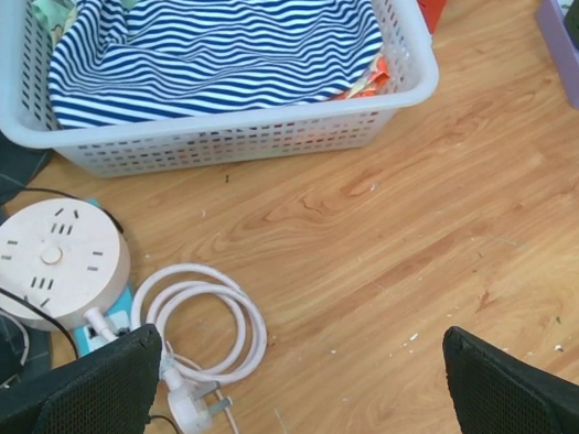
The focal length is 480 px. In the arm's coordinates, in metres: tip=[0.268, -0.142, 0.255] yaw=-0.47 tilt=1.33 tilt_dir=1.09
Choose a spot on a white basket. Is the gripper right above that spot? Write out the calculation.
White basket: at (186, 142)
Where the gripper would land: (289, 433)
Offset right in the image ≈ -0.089 m
Offset up in the image ≈ 0.214 m
Image right, in the arm's axes = (cos(yaw), sin(yaw)) = (cos(-0.47), sin(-0.47)) = (0.892, -0.453)
Image up, in the arm's axes = (-sin(yaw), cos(yaw)) = (0.453, 0.892)
Move = offset right · image right + offset up · image up = -0.089 · (0.892, -0.453) + 0.214 · (0.453, 0.892) = (0.018, 0.231) m
Target = tip + move = (0.268, -0.142) + (0.018, 0.231) = (0.286, 0.089) m
Distance to move = √(0.018² + 0.231²) = 0.232 m
Lined up (within 0.02 m)? 0.232 ≥ 0.02, so no
